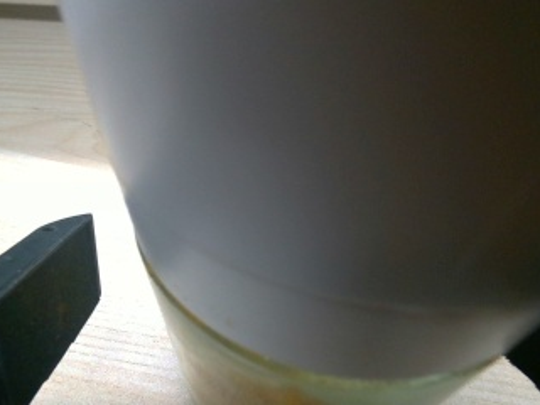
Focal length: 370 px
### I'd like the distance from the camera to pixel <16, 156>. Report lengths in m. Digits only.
0.205

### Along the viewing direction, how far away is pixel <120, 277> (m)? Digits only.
0.157

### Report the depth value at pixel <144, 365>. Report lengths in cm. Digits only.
13.3

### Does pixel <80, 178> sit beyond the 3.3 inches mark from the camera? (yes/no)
yes

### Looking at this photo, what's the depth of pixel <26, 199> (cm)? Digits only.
18.2

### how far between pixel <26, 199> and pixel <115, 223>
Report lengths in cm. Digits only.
5.3

